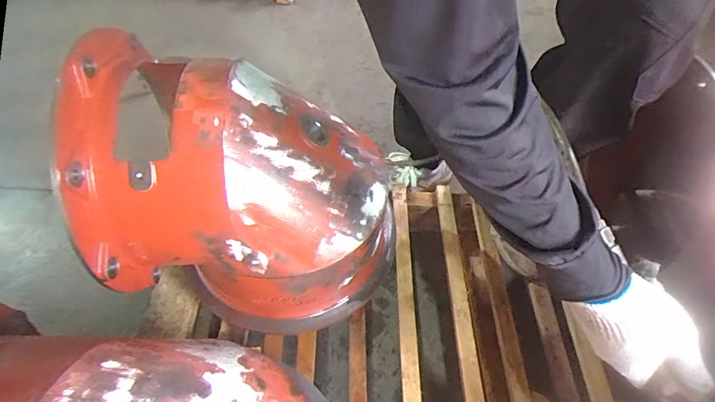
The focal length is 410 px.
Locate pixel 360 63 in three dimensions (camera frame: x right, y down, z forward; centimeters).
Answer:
(1.0, -41.3, 124.0)

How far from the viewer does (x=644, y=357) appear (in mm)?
340

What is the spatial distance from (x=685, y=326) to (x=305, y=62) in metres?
1.13

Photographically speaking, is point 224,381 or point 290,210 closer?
point 224,381

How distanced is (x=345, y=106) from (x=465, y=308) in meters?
0.68

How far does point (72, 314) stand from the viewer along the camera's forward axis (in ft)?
2.70

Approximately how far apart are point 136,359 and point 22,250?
0.77 meters

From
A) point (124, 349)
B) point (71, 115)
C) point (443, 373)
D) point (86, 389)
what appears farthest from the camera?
point (443, 373)

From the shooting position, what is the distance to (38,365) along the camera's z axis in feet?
1.21

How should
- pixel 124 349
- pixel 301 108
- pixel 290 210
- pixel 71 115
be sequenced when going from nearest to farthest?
pixel 124 349 < pixel 71 115 < pixel 290 210 < pixel 301 108

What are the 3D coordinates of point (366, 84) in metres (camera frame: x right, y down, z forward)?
(0.026, -0.331, 1.174)

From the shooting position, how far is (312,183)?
0.50 metres

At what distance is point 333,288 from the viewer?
589 mm

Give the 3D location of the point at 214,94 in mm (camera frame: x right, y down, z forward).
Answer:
(-155, -115, 447)

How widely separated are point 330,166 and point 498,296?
14.69 inches

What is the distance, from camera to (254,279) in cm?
52.0

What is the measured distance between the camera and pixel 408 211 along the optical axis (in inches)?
31.00

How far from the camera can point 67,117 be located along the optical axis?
0.39 m

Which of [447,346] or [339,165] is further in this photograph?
[447,346]

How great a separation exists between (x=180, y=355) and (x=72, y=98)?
0.27 meters

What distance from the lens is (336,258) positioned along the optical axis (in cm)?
52.5

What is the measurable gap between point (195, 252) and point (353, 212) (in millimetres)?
197

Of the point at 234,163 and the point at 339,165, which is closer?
the point at 234,163
